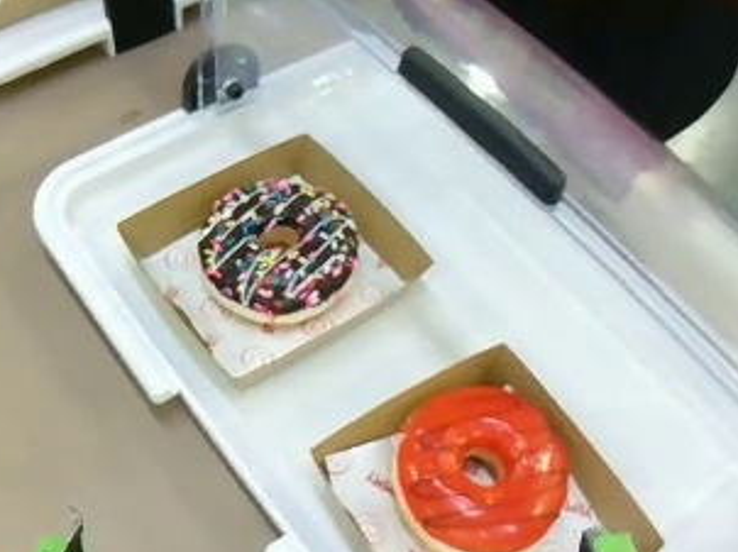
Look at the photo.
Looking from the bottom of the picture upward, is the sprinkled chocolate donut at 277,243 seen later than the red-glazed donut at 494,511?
yes
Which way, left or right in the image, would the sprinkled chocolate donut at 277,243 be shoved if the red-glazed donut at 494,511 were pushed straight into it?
left
